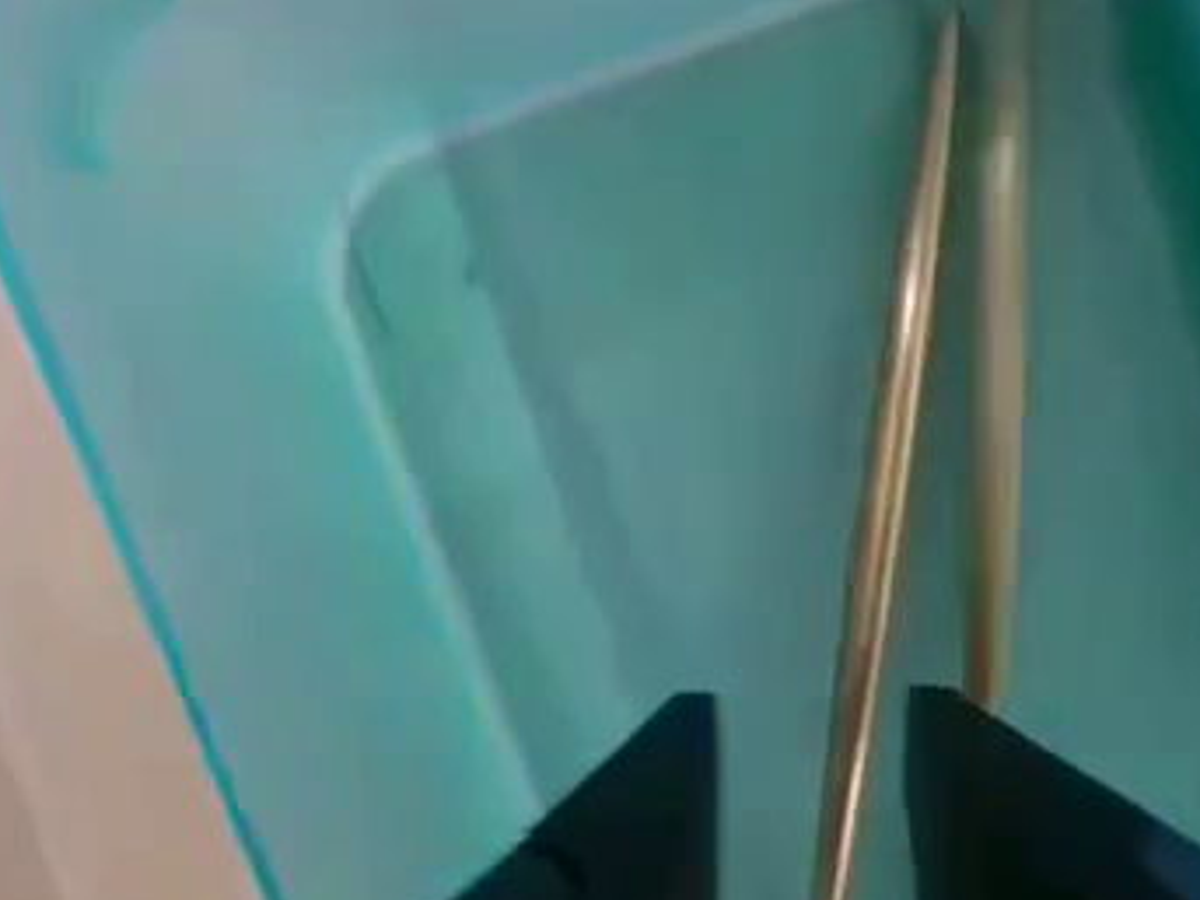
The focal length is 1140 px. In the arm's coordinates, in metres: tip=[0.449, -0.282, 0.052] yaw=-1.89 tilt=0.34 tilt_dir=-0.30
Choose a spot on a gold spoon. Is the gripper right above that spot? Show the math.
Gold spoon: at (890, 544)
Going straight down, the gripper lands at: (786, 671)
Offset right in the picture ≈ 0.015 m
Offset up in the picture ≈ 0.018 m
Picture right, in the arm's axes = (cos(yaw), sin(yaw)) = (cos(-1.89), sin(-1.89)) = (-0.314, -0.949)
Picture up, in the arm's axes = (-sin(yaw), cos(yaw)) = (0.949, -0.314)
Move = offset right * picture right + offset up * picture up = 0.015 * (-0.314, -0.949) + 0.018 * (0.949, -0.314) = (0.012, -0.020) m
Goal = tip + move = (0.449, -0.282) + (0.012, -0.020) = (0.461, -0.302) m
Length of the move = sqrt(0.012^2 + (-0.020)^2) = 0.023 m
Lined up (within 0.02 m)? 0.023 >= 0.02, so no
